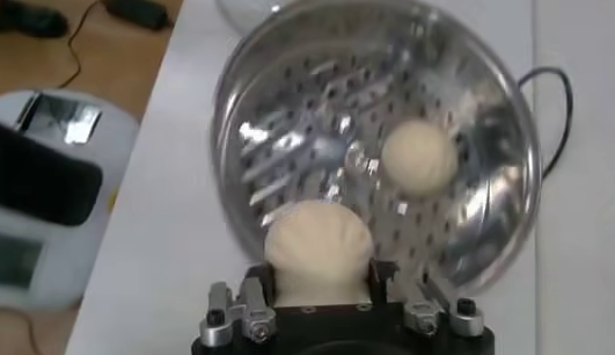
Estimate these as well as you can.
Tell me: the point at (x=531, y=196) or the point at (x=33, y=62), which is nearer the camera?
The point at (x=531, y=196)

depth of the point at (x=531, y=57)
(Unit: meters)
0.673 m

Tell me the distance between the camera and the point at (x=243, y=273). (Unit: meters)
0.496 m

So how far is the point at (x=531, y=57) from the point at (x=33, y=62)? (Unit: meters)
1.478 m

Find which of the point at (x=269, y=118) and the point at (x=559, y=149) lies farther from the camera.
The point at (x=559, y=149)

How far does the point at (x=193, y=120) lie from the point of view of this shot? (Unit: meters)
0.545 m

